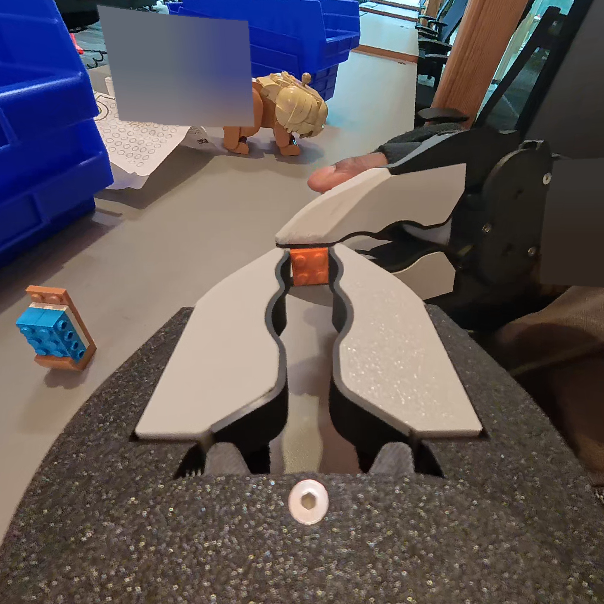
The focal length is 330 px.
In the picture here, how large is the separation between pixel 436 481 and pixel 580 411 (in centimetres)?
17.4

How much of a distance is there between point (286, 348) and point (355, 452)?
70 millimetres

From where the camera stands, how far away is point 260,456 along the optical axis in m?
0.167

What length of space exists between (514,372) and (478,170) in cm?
13.7

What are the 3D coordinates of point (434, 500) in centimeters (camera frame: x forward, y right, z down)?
(5.2, 2.0, 2.9)

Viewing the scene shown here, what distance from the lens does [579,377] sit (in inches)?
7.23

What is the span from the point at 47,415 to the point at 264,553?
0.554ft

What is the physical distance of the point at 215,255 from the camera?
25.9cm

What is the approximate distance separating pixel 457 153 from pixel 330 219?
6.6cm

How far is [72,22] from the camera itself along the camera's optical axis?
1.963 meters

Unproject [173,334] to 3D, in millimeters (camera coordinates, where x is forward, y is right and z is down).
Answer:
(88, -33, 8)

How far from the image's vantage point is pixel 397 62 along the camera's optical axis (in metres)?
1.290

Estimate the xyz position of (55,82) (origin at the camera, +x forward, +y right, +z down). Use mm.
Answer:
(192, -146, -131)

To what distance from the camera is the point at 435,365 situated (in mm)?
77

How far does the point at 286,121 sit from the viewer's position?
1.148 feet

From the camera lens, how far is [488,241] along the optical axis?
0.541 ft

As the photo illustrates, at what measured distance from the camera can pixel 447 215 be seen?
0.502 ft

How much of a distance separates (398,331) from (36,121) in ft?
0.763
